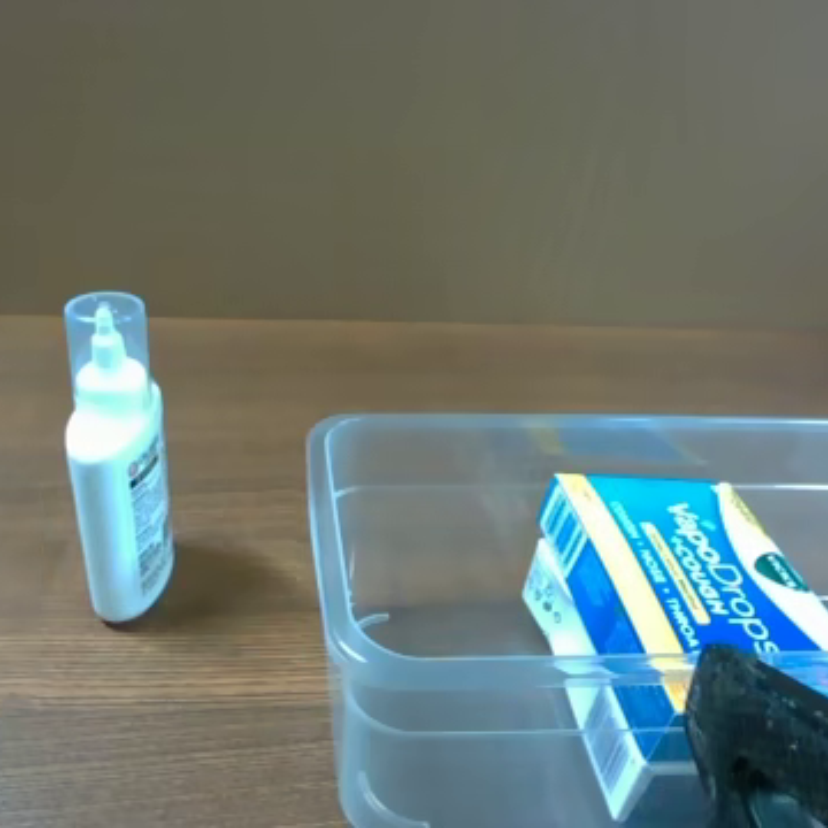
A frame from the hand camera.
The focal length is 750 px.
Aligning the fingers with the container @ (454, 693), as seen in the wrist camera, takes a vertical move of 0.09 m down.
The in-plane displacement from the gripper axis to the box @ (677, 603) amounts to 0.11 m to the right and 0.09 m down.
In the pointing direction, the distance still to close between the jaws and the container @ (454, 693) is 0.08 m.
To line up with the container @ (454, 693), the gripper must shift right.
